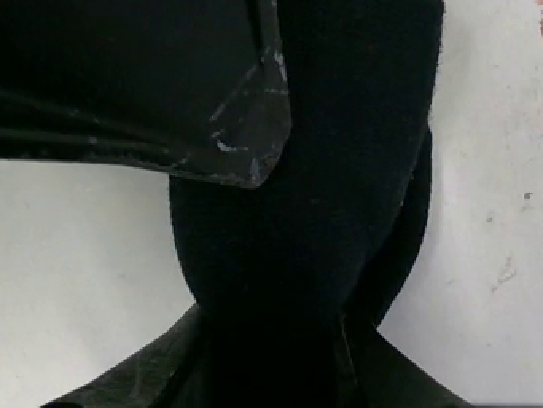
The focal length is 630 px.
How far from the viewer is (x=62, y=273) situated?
0.520ft

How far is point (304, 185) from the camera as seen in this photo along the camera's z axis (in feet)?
0.352

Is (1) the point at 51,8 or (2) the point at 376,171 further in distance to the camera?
(2) the point at 376,171

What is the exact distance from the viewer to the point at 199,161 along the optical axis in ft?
0.289

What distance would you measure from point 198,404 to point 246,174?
0.118 feet

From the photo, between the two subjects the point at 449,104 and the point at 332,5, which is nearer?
the point at 332,5

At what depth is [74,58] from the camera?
0.214ft

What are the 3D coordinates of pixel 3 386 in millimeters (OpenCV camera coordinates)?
(-73, 50, 172)

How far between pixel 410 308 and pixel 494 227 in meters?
0.029

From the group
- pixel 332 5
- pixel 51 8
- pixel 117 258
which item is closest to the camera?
pixel 51 8

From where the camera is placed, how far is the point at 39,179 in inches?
5.92

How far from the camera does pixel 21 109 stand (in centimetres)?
6.3

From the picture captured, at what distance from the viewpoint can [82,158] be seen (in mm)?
72

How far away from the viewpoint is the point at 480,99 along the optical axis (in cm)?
13.6

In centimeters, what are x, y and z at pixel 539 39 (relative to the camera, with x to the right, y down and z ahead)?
(5.7, -3.5, 13.0)

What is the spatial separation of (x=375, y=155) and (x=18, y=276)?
0.329 ft

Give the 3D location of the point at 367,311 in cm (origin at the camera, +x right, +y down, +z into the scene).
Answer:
(2.2, 2.4, 14.1)

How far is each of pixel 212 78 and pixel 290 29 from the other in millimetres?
22

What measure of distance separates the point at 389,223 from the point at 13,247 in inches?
3.73

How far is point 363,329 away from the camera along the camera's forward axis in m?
0.108

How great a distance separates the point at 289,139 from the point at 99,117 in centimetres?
4.0

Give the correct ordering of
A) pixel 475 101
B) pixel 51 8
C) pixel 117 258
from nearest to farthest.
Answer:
1. pixel 51 8
2. pixel 475 101
3. pixel 117 258

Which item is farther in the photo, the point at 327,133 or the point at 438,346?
the point at 438,346
